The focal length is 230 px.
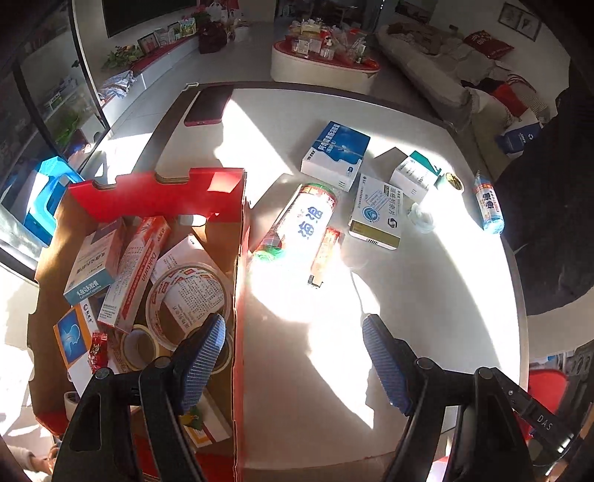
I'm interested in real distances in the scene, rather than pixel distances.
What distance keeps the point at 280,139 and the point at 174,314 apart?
0.292 metres

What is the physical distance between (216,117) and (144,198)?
0.225 m

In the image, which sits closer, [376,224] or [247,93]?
[376,224]

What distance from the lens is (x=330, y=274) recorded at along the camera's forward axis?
0.246m

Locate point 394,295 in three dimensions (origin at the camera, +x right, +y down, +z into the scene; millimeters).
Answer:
(118, 46, 244)

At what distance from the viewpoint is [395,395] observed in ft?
0.218

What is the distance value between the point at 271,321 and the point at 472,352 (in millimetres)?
276

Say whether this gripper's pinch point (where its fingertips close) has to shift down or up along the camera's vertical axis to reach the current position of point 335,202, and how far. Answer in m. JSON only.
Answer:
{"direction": "up", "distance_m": 0.092}

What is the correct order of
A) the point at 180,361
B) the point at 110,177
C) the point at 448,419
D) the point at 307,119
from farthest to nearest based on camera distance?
the point at 110,177 → the point at 307,119 → the point at 448,419 → the point at 180,361

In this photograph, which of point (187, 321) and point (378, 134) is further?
point (378, 134)

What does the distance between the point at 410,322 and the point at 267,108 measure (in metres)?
0.421

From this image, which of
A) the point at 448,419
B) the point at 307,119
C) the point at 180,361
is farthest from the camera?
the point at 307,119

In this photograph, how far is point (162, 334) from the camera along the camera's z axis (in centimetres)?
17.8

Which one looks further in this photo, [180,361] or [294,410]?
[294,410]

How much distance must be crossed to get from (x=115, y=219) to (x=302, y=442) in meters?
0.339

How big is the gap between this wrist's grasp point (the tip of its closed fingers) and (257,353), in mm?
107

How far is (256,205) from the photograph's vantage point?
10.84 inches

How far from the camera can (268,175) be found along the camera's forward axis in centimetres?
29.7

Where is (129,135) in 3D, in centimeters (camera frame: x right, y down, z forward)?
(-102.2, -75.5, 99.9)

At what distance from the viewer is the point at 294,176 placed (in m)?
0.300

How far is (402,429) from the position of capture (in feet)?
0.600

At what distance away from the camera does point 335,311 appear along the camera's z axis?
233 millimetres

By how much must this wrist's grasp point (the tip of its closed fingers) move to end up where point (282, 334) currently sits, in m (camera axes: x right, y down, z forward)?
(-0.010, 0.044, 0.090)

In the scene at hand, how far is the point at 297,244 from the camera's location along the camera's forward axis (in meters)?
0.208

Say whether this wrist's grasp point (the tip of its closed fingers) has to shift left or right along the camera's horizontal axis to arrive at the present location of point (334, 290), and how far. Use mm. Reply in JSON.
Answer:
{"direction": "right", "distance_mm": 45}

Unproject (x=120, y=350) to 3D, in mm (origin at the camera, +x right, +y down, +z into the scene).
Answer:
(-172, 95, 165)

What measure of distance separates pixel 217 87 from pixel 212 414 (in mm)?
571
